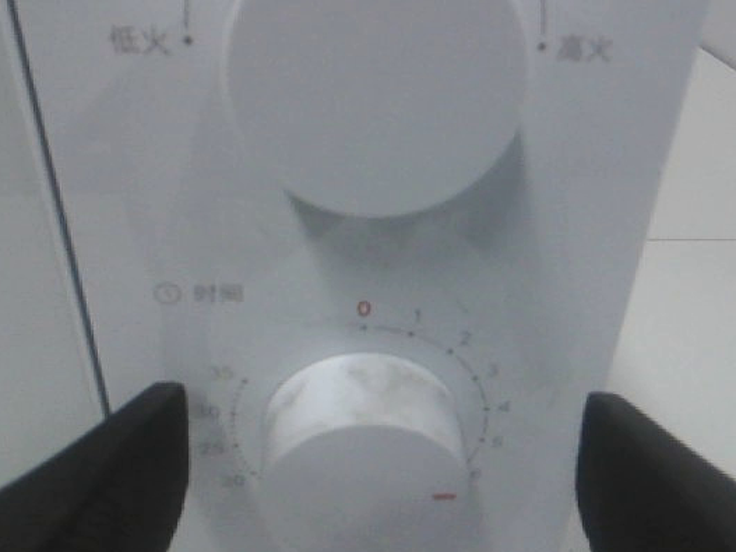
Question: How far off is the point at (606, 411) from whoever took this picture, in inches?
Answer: 4.3 in

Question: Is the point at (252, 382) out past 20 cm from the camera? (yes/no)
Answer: no

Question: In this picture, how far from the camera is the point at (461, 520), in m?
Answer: 0.148 m

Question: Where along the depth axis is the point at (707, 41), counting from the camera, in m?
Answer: 0.713 m

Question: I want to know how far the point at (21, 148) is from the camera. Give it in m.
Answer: 0.099 m

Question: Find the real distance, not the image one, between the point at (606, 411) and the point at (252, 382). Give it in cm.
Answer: 5.9 cm

